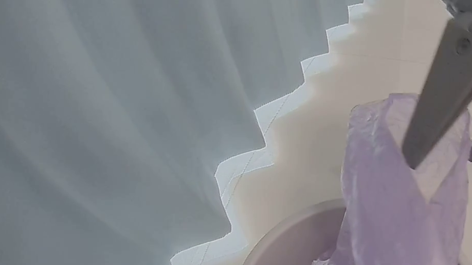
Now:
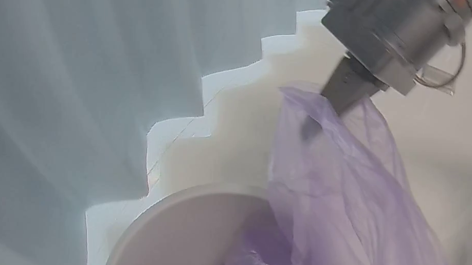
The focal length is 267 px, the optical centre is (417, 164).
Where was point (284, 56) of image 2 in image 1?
[323, 75]
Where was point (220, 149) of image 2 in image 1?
[288, 174]
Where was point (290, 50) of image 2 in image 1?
[328, 69]
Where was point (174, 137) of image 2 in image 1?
[241, 172]
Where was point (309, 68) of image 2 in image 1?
[350, 85]
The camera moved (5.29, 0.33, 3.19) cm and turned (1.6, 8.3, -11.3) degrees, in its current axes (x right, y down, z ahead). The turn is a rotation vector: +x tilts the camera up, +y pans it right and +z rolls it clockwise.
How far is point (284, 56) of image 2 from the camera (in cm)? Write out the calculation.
Match in image 1: (323, 75)
Lens distortion: too large to triangulate
Estimated depth: about 71.5 cm
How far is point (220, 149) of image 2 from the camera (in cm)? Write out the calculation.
Match in image 1: (288, 174)
Lens distortion: too large to triangulate
Estimated depth: about 51.6 cm
